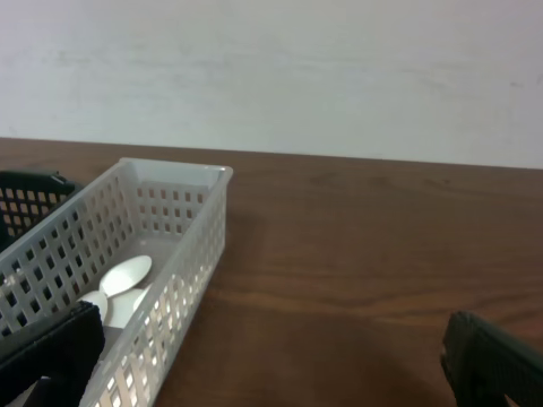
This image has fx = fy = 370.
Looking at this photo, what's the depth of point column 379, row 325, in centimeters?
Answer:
31.1 cm
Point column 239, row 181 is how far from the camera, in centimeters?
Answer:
53.4 cm
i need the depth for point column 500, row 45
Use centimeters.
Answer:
50.0 cm
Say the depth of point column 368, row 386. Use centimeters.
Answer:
26.3 cm
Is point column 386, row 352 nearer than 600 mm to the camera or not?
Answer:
Yes
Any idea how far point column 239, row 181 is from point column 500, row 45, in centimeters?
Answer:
40.8 cm
